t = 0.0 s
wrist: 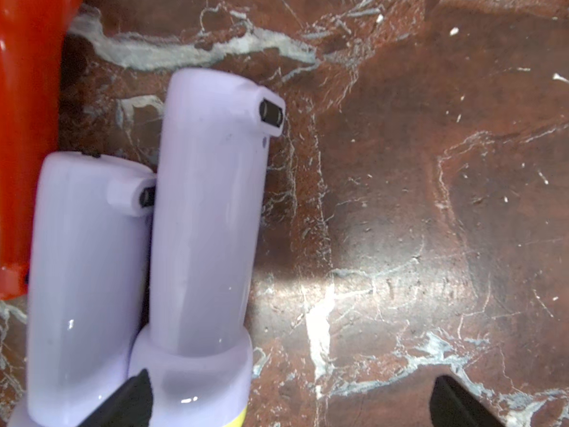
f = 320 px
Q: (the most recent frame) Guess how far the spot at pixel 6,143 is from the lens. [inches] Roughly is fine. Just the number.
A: 4
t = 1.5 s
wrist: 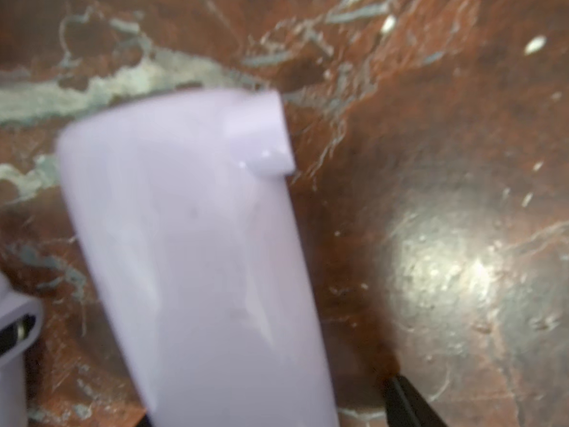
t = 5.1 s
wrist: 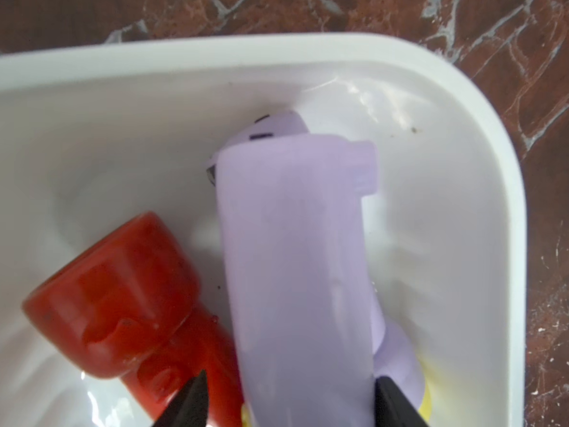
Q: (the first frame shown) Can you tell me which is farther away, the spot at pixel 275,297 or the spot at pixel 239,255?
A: spot at pixel 275,297
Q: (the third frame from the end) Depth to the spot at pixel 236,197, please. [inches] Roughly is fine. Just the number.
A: 4
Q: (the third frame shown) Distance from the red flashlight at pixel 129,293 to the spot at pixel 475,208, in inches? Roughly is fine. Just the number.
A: 4
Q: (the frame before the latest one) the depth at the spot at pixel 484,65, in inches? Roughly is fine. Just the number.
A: 3
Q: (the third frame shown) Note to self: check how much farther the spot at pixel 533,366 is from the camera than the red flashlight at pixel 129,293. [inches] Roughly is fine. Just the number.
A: 4
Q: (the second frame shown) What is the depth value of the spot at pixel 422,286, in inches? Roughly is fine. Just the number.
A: 3
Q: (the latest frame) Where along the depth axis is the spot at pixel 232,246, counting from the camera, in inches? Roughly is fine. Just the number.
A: 3
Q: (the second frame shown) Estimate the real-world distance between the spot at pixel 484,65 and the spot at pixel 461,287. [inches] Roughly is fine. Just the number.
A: 2
